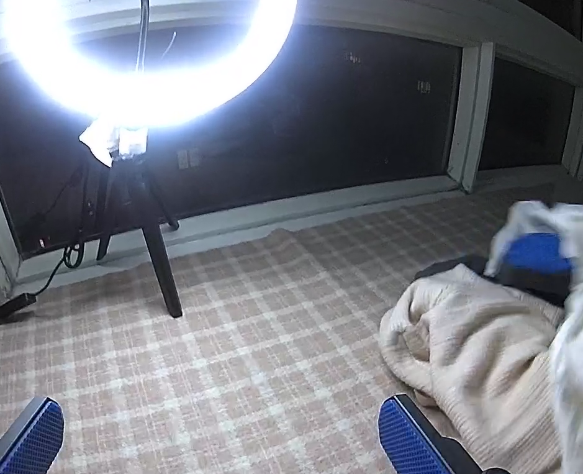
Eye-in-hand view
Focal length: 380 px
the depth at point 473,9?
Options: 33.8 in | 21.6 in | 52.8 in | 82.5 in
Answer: 21.6 in
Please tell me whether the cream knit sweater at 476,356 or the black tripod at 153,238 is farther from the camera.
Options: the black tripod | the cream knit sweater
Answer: the black tripod
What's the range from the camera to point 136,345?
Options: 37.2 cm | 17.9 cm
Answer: 37.2 cm
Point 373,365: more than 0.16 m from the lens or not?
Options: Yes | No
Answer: Yes
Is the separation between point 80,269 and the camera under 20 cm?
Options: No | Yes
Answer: No
